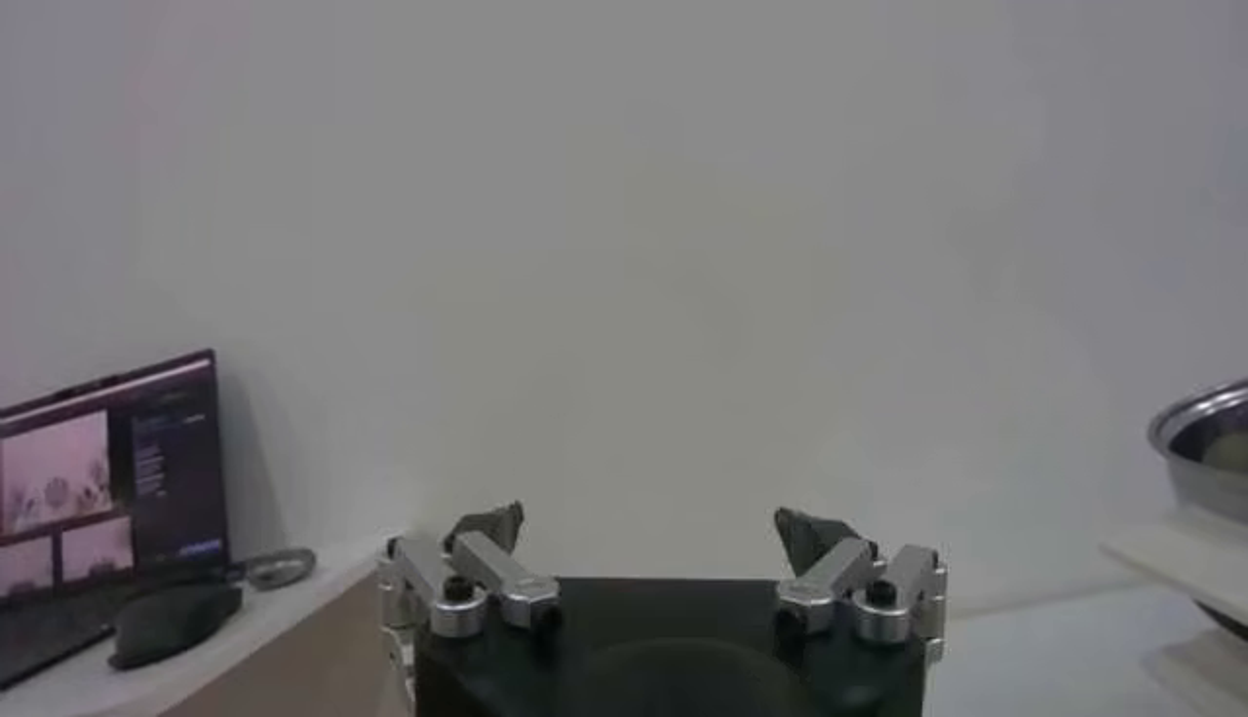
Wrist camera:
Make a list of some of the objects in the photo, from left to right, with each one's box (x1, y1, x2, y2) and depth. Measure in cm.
1. laptop: [0, 351, 230, 690]; 73.5 cm
2. black computer mouse: [109, 585, 242, 670]; 45.2 cm
3. stainless steel bowl: [1149, 378, 1248, 524]; 34.2 cm

